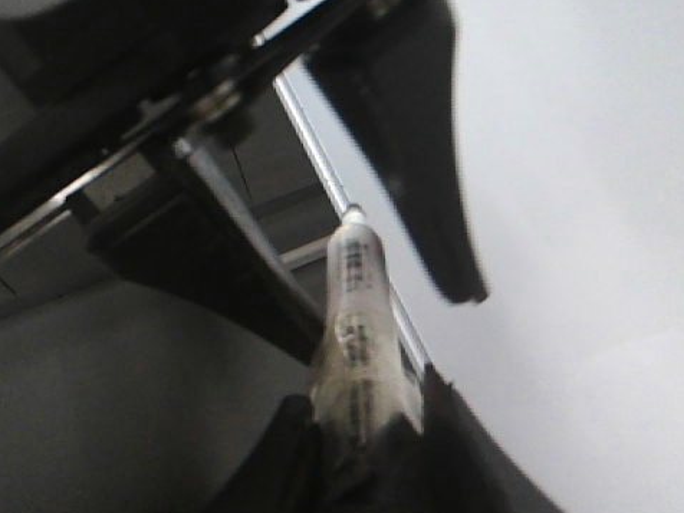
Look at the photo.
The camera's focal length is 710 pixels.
Question: Estimate the camera's range to the point at (12,470). (Unit: cm) Round it.
Answer: 119 cm

Question: is the point at (628,305) nearer to camera compared to the point at (377,56)
Answer: no

Question: depth from camera for the point at (371,316)
(Unit: cm) Round it.
Answer: 14 cm

Question: dist the point at (628,305) to the point at (371,316) (cm)? Round it.
Answer: 23 cm

Question: Tell me the distance from the camera to the point at (311,418). (Unit: cm) Round it.
Answer: 10 cm

Question: How far away does the point at (288,382) sit from the point where this was shot (cm)? Round it.
Answer: 122 cm

